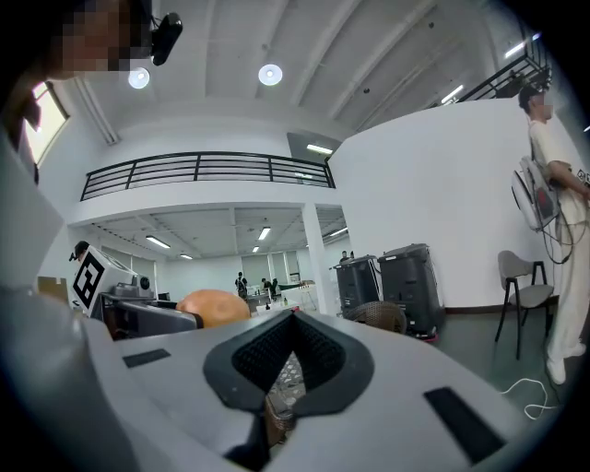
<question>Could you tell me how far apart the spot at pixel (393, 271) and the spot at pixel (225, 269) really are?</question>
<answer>about 5.90 metres</answer>
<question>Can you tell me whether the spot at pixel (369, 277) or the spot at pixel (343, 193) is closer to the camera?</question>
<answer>the spot at pixel (369, 277)</answer>
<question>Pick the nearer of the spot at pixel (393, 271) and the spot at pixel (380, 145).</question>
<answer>the spot at pixel (393, 271)</answer>
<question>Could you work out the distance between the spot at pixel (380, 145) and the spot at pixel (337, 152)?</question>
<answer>about 1.19 metres</answer>
